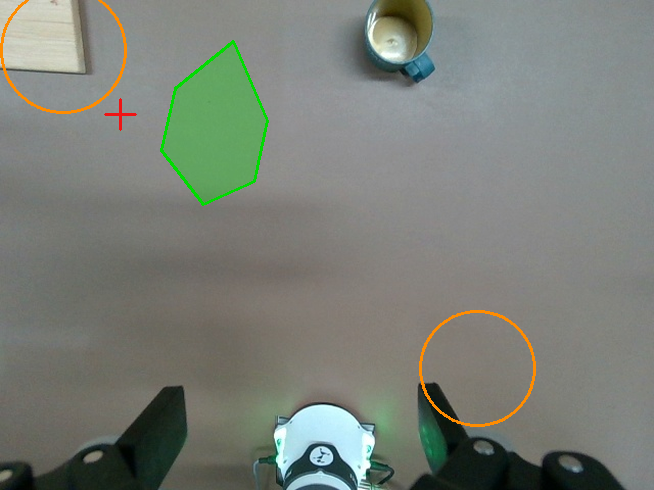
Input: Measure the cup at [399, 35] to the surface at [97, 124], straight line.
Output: 472 mm
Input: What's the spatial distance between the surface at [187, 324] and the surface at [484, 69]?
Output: 627 mm
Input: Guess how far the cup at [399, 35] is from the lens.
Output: 549 mm
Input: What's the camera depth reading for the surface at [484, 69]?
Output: 555 mm
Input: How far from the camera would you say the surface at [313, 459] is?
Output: 622 mm
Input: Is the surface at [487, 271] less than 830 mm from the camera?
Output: Yes
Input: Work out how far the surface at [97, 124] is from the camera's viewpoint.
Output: 607 mm
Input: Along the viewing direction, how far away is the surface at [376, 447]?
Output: 751 mm
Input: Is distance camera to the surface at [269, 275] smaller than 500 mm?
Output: No
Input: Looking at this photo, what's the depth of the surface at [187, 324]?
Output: 698 mm
